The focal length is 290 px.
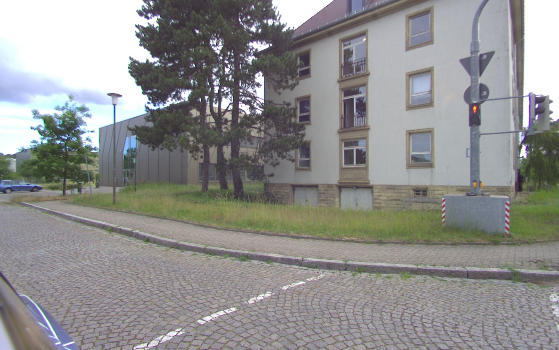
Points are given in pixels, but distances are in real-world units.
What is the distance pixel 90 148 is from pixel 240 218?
2066cm

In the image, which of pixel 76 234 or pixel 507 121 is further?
pixel 507 121

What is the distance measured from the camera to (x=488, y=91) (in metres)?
7.75

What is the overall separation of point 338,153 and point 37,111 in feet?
72.6

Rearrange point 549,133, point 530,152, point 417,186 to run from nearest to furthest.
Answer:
point 417,186
point 549,133
point 530,152

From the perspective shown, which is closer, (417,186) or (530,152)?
(417,186)

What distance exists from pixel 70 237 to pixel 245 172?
10331 millimetres

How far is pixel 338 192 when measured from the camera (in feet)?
68.2

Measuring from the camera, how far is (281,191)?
939 inches

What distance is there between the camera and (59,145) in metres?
22.6

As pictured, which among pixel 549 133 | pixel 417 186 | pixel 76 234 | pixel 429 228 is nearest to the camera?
pixel 429 228

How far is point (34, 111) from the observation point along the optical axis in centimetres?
2122

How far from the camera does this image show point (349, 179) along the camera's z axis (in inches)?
786

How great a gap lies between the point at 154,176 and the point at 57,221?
89.2 feet

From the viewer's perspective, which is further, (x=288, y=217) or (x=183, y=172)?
(x=183, y=172)

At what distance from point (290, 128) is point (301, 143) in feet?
6.34

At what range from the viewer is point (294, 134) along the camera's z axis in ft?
65.1

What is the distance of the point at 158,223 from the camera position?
940cm

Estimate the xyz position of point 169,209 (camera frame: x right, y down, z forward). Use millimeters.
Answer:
(-4301, 1409, 11871)

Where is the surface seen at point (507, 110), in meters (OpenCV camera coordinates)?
(11.61, -3.10, 14.51)

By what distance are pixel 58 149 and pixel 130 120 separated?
22.4 m

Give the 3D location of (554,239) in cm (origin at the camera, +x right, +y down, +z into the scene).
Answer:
(646, 148, 672)

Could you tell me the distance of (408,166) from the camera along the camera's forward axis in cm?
1751
